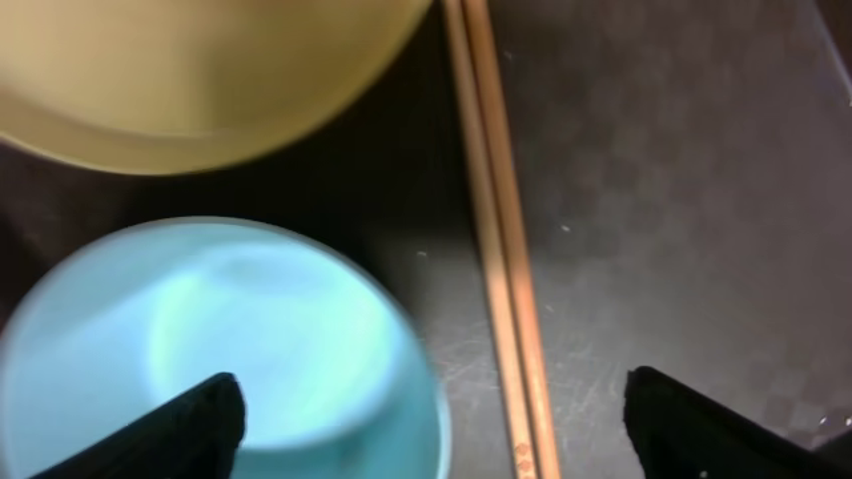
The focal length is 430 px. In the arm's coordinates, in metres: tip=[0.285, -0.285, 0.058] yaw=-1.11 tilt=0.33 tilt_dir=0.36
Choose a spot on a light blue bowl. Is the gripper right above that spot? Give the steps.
Light blue bowl: pixel (191, 298)
Spot straight below the gripper: (420, 310)
Error right in the image ≈ -0.081 m
Error up in the image ≈ 0.005 m
Image right, in the arm's axes = (cos(yaw), sin(yaw)) = (cos(-1.11), sin(-1.11)) = (0.445, -0.896)
Image up, in the arm's axes = (-sin(yaw), cos(yaw)) = (0.896, 0.445)
Move = error right × image right + error up × image up = -0.081 × (0.445, -0.896) + 0.005 × (0.896, 0.445) = (-0.032, 0.075) m
New position = tip + move = (0.285, -0.285) + (-0.032, 0.075) = (0.253, -0.210) m
Distance to move = √((-0.032)² + 0.075²) = 0.082 m
Lined up (within 0.02 m)? 0.082 ≥ 0.02, so no
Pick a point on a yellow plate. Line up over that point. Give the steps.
Yellow plate: pixel (157, 87)
Spot straight below the gripper: (420, 310)
Error right in the image ≈ -0.085 m
Error up in the image ≈ 0.076 m
Image right, in the arm's axes = (cos(yaw), sin(yaw)) = (cos(-1.11), sin(-1.11)) = (0.445, -0.896)
Image up, in the arm's axes = (-sin(yaw), cos(yaw)) = (0.896, 0.445)
Move = error right × image right + error up × image up = -0.085 × (0.445, -0.896) + 0.076 × (0.896, 0.445) = (0.030, 0.110) m
New position = tip + move = (0.285, -0.285) + (0.030, 0.110) = (0.315, -0.175) m
Distance to move = √(0.030² + 0.110²) = 0.114 m
Lined up before the move (within 0.02 m)? 0.114 ≥ 0.02, so no
